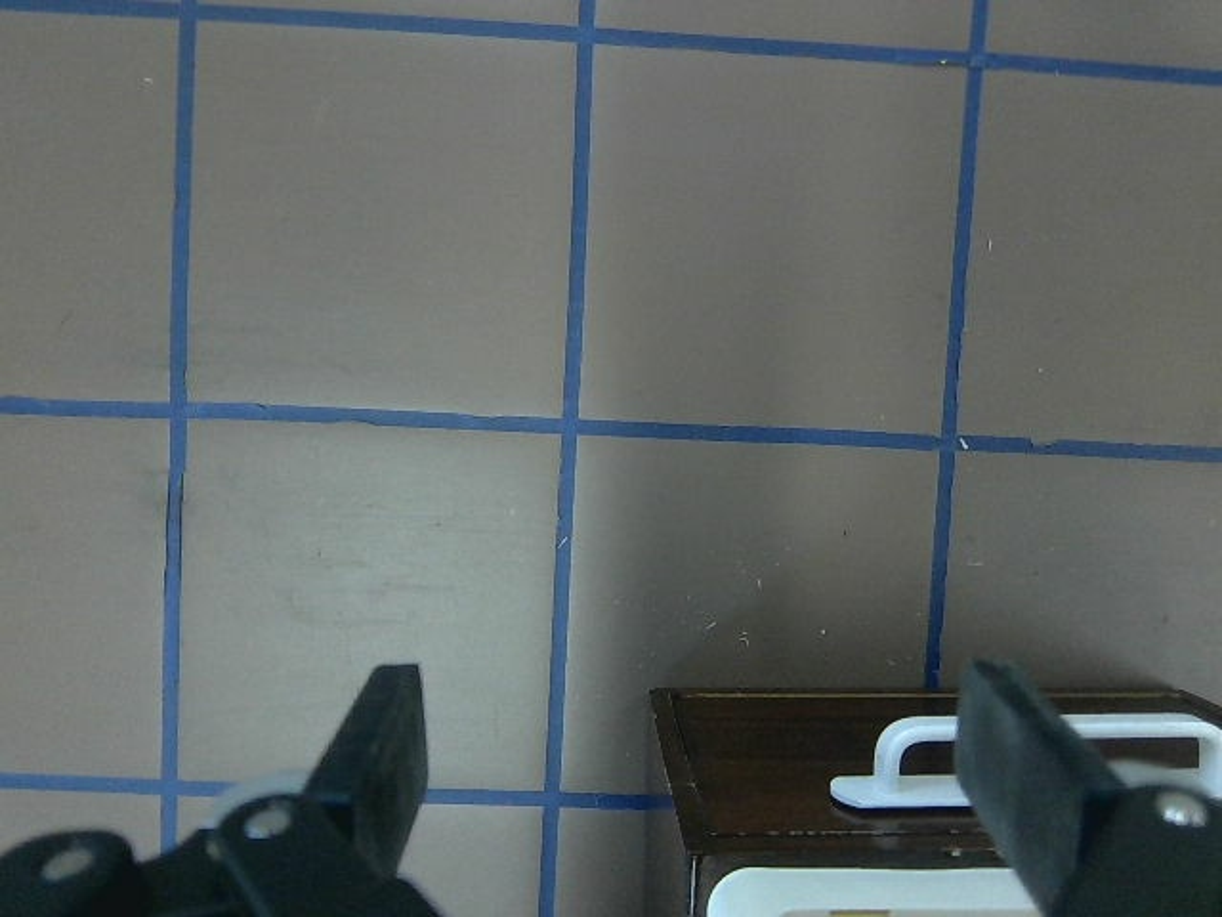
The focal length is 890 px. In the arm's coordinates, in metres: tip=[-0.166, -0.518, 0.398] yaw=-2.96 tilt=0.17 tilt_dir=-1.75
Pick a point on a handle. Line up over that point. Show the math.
Handle: pixel (888, 788)
Where the gripper would land: (621, 491)
Gap right in the picture ≈ 0.111 m
Gap up in the picture ≈ -0.121 m
Picture right, in the arm's axes = (cos(yaw), sin(yaw)) = (cos(-2.96), sin(-2.96)) = (-0.984, -0.181)
Picture up, in the arm's axes = (-sin(yaw), cos(yaw)) = (0.181, -0.984)
Move = gap right × picture right + gap up × picture up = 0.111 × (-0.984, -0.181) + (-0.121) × (0.181, -0.984) = (-0.131, 0.099) m
Goal = tip + move = (-0.166, -0.518) + (-0.131, 0.099) = (-0.297, -0.419) m
Length of the move = √((-0.131)² + 0.099²) = 0.164 m
Lined up before moving (within 0.02 m)? 0.164 ≥ 0.02, so no
